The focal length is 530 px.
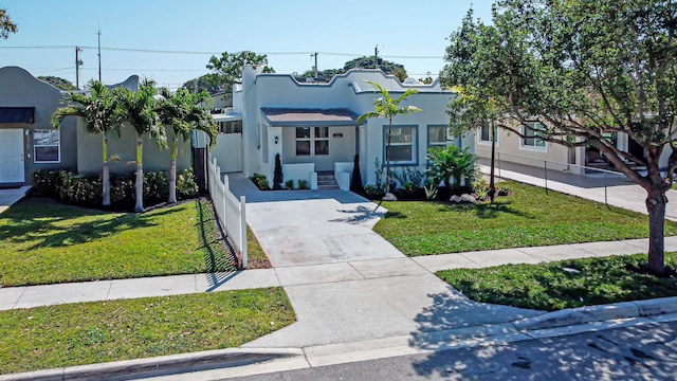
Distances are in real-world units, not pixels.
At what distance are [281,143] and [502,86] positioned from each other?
12.6m

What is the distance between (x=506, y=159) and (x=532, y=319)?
70.9ft

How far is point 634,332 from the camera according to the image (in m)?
7.12

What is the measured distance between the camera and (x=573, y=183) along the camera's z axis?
66.5ft

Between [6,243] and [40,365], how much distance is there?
256 inches

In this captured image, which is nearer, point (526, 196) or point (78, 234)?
point (78, 234)

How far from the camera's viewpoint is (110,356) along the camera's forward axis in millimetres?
6004

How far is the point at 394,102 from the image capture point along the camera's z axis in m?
18.3

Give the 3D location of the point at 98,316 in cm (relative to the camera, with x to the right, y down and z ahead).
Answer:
(-324, 171, 721)

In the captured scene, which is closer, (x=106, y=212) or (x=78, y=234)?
(x=78, y=234)

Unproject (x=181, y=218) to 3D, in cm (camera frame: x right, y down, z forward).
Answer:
(-413, 74, 1401)

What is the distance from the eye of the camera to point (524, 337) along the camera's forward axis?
6996 mm

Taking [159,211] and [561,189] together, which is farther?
[561,189]

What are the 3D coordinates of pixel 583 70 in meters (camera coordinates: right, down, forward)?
(4.10, -2.01, 8.93)

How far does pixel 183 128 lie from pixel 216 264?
7078 millimetres

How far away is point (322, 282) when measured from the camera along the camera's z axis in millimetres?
9062

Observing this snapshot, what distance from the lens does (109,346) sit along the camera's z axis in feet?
20.5

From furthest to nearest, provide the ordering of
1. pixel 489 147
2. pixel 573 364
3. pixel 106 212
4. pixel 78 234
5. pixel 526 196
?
pixel 489 147
pixel 526 196
pixel 106 212
pixel 78 234
pixel 573 364

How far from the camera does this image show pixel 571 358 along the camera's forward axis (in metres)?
6.31

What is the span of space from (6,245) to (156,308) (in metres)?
5.47

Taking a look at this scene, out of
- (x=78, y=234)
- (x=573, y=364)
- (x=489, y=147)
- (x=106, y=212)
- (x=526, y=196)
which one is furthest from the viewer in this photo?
(x=489, y=147)

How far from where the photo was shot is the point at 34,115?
731 inches

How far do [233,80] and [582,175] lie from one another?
40739mm
